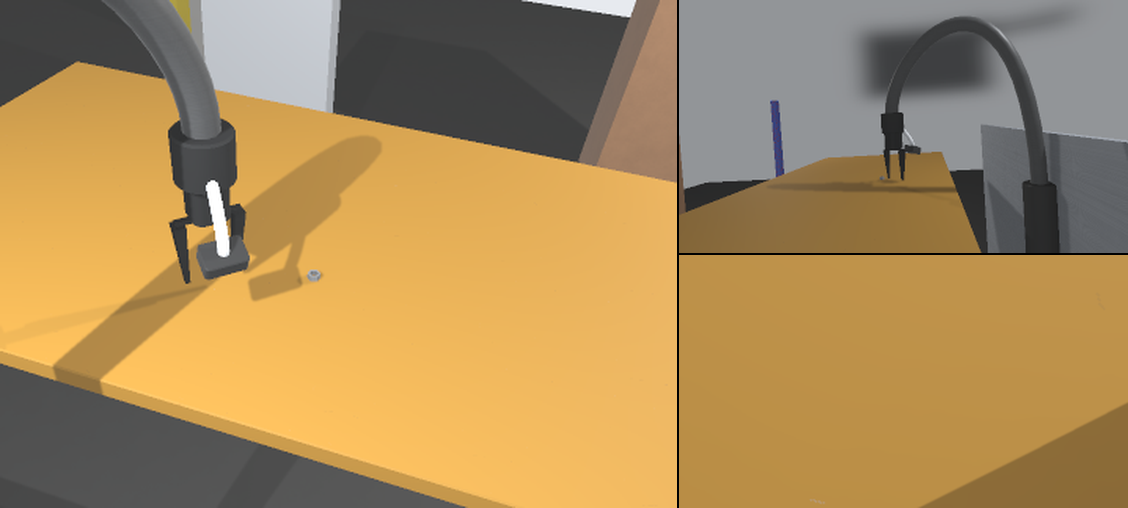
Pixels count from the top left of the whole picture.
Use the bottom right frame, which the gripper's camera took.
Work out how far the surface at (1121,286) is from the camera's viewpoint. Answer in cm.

10.4 centimetres

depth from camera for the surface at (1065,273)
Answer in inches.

4.0 inches

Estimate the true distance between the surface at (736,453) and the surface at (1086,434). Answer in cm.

5.2 centimetres

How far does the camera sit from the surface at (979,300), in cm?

10.3 centimetres

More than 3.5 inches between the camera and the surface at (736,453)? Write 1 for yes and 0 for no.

1

